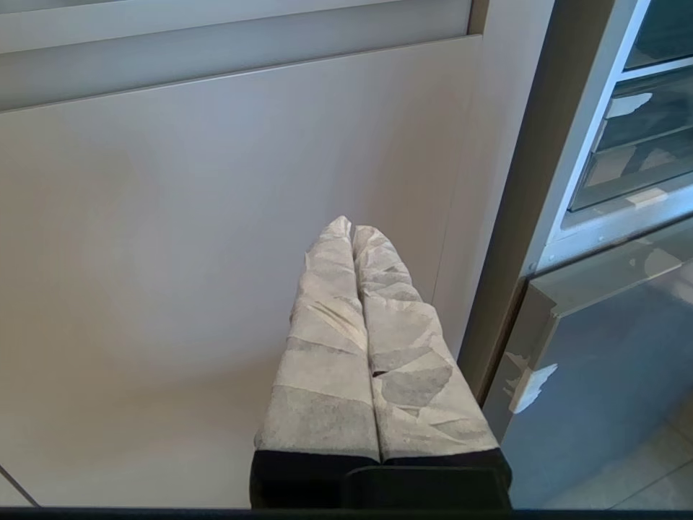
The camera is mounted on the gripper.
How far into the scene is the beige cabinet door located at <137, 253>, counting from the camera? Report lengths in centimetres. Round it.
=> 34 centimetres
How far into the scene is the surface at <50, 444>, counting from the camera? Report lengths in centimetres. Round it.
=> 41 centimetres
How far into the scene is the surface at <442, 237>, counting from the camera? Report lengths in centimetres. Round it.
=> 50 centimetres
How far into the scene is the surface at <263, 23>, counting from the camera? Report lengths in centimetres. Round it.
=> 30 centimetres
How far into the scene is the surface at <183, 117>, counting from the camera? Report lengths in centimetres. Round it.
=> 30 centimetres
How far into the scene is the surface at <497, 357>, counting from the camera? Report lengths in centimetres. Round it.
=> 67 centimetres
